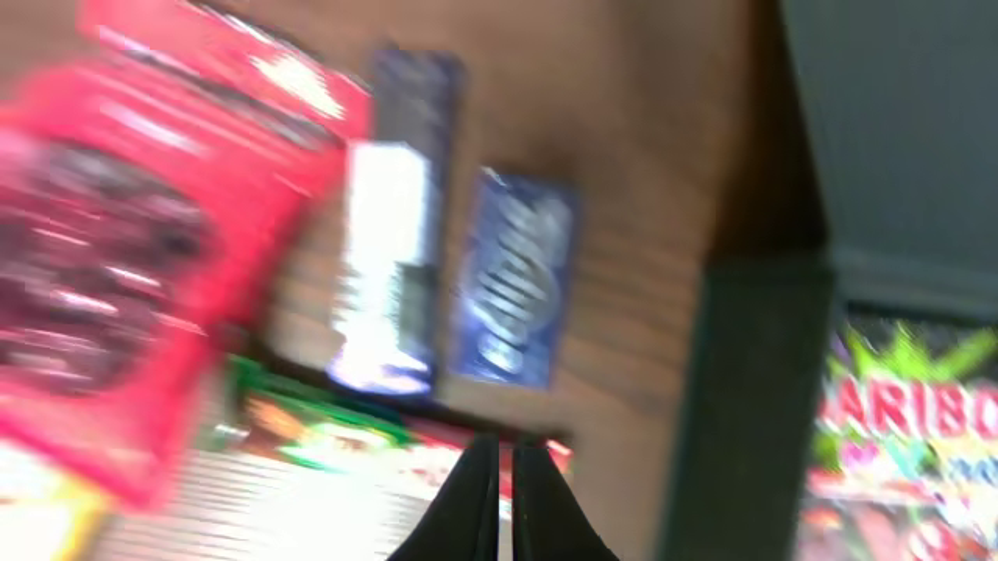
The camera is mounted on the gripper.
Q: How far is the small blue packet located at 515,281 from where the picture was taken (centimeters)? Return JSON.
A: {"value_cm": 18.9}
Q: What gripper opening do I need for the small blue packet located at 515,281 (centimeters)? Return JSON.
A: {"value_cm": 4.0}
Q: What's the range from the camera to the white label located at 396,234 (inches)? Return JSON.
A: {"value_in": 7.4}
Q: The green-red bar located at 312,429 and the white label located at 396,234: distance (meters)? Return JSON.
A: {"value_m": 0.079}
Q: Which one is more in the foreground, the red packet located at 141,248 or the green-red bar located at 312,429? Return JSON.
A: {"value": "red packet"}
